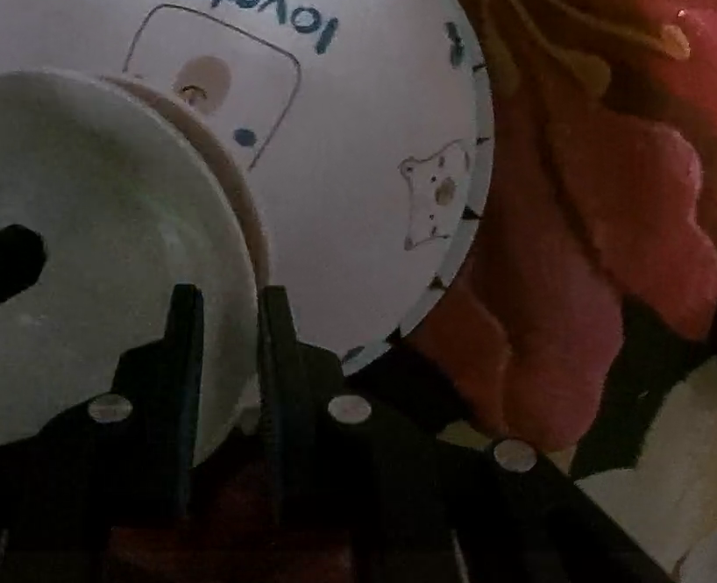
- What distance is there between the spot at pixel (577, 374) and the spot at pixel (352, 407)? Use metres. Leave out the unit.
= 0.161
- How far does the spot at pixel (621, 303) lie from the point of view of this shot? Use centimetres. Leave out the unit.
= 21.1
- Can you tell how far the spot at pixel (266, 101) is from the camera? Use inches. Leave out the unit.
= 6.7
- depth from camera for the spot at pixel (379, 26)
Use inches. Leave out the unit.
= 6.2
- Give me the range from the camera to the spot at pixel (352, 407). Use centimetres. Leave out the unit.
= 8.7
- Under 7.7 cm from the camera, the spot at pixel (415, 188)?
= no
